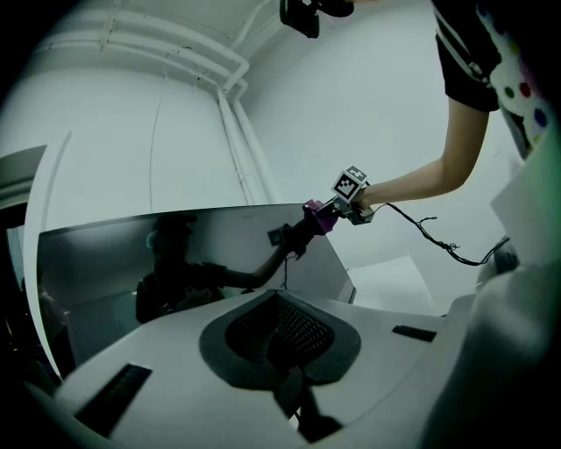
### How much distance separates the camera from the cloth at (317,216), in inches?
about 17.3 in

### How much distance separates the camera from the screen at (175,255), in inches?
about 5.8 in

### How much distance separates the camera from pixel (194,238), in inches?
about 6.9 in

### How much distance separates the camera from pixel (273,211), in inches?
about 13.0 in

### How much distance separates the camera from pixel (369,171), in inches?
about 28.7 in

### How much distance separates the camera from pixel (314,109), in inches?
about 33.8 in

